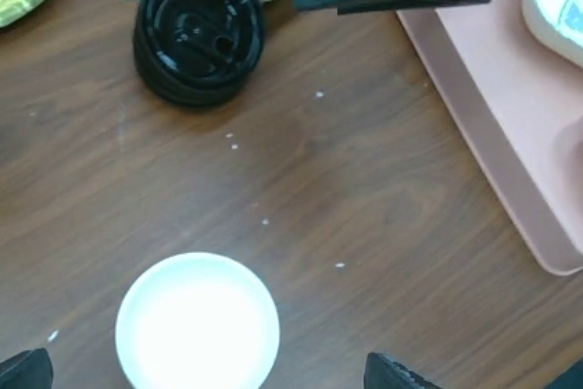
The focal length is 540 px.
The gap from the gripper tips to the black lid @ (200, 15) is around 315 mm.
